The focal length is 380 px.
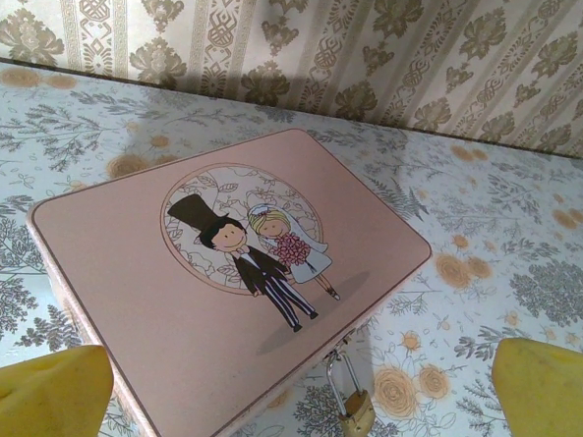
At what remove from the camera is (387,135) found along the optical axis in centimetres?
58.8

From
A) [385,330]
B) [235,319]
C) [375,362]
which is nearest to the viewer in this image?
[235,319]

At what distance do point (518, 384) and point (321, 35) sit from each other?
0.49m

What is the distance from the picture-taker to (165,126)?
1.479 ft

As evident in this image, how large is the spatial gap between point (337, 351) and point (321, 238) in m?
0.08

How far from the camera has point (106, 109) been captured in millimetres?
440

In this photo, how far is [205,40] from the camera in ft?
1.56

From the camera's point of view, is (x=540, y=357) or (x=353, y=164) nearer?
(x=540, y=357)

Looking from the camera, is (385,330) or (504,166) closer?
(385,330)

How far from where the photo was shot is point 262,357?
213mm

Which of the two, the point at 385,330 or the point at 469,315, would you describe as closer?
the point at 385,330

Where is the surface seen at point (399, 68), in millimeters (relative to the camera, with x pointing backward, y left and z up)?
(-549, -156, 217)

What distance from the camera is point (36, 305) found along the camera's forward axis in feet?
0.91

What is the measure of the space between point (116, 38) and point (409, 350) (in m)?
0.47

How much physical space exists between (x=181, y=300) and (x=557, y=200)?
0.64 metres

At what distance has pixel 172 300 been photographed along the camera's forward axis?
22.0 cm

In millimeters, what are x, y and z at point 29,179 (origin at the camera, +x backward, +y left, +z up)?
(-348, 239, 36)

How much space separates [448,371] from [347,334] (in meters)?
0.16

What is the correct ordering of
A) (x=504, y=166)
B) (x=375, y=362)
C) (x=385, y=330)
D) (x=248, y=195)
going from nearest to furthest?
(x=248, y=195) < (x=375, y=362) < (x=385, y=330) < (x=504, y=166)

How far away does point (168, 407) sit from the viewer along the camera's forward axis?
183mm

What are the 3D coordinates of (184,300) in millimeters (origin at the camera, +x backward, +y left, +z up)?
(-222, 62, -47)

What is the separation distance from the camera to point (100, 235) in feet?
0.77

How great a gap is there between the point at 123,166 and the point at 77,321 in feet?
0.65
